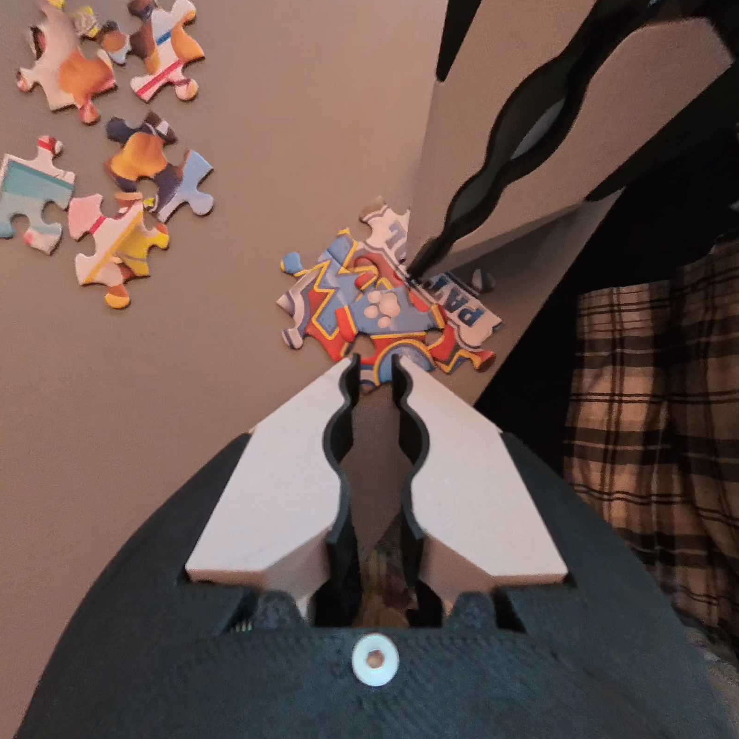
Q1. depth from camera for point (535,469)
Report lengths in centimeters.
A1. Roughly 8 cm from the viewpoint.

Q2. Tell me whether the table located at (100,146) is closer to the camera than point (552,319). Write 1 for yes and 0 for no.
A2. 1

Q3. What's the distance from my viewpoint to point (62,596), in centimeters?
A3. Approximately 17 cm.

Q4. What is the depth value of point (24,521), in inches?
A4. Close to 7 in.

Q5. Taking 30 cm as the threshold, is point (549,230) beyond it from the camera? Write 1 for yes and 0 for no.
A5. 0

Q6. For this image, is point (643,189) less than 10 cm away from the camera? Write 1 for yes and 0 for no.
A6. 0

